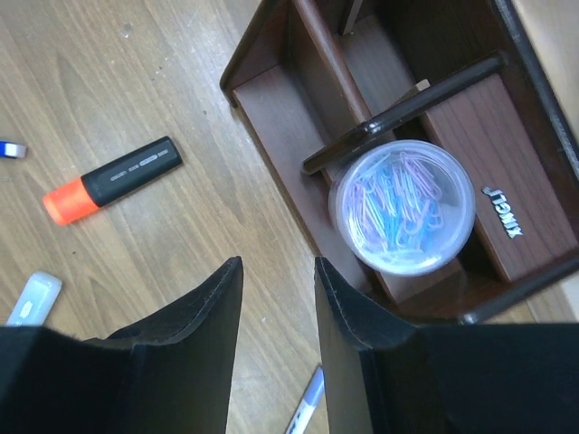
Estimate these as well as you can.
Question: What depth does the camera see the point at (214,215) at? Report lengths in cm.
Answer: 28.8

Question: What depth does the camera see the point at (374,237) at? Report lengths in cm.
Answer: 16.5

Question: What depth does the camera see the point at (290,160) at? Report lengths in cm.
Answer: 24.4

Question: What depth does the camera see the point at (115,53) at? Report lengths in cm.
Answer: 27.7

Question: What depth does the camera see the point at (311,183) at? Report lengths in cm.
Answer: 24.5

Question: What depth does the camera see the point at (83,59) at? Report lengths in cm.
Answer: 27.6

